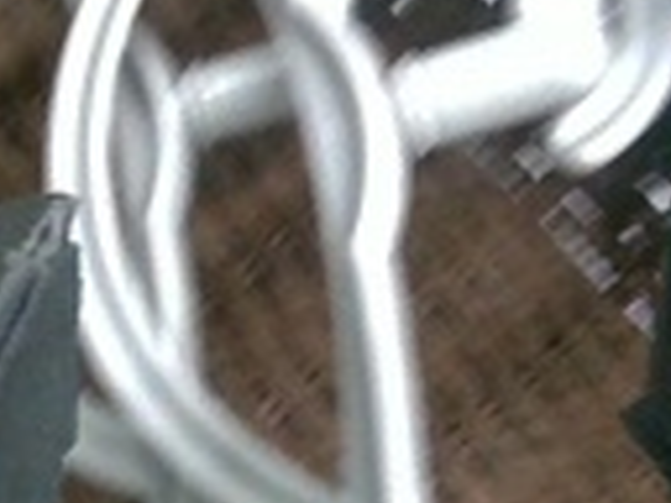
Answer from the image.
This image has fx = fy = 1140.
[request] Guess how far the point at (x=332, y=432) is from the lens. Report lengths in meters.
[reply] Maybe 0.221m.
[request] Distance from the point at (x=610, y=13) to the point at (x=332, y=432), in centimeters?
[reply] The distance is about 9.3cm.
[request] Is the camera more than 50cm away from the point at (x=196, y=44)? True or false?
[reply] false
